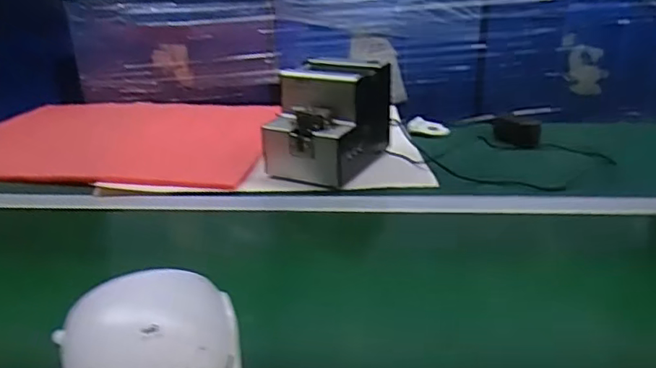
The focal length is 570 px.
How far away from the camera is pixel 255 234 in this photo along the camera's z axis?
1.195 m

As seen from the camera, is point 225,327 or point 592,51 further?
point 592,51

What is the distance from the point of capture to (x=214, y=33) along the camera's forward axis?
1.137m

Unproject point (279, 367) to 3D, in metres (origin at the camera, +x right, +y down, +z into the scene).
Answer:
(-0.098, 0.377, 1.173)

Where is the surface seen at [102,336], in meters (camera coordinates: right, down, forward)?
(-0.139, 0.094, 0.353)

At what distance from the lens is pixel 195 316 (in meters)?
0.364

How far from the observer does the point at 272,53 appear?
114.5 centimetres

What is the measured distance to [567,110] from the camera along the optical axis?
118.8 centimetres

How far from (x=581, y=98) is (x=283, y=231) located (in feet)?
2.200

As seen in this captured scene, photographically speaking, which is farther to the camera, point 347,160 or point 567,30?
point 567,30

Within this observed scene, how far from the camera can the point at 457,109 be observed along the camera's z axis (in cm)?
117.9

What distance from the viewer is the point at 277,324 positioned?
3.886 feet

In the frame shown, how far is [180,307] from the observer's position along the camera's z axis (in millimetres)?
360

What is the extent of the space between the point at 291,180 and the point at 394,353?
1.822 ft

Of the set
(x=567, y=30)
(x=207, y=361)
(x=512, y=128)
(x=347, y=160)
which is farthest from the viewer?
(x=567, y=30)

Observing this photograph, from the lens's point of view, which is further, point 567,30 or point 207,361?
point 567,30

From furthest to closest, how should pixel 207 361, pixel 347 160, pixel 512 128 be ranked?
pixel 512 128 > pixel 347 160 > pixel 207 361

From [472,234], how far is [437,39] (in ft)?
1.423

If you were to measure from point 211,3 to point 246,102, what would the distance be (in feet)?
0.678

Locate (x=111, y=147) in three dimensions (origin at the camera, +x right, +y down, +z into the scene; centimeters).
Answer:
(-41.9, -7.1, 110.8)

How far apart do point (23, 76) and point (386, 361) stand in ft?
5.628

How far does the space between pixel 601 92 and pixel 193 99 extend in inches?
32.93

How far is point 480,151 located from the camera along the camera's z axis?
91.6cm
